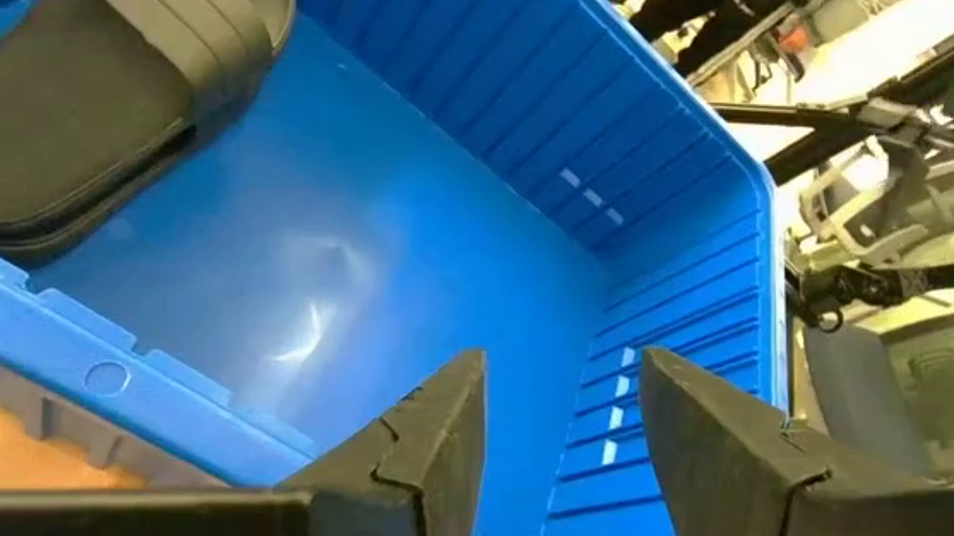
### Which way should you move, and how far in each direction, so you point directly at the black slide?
left: 0.225 meters / up: 0.060 meters

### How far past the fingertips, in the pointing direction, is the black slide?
0.218 meters

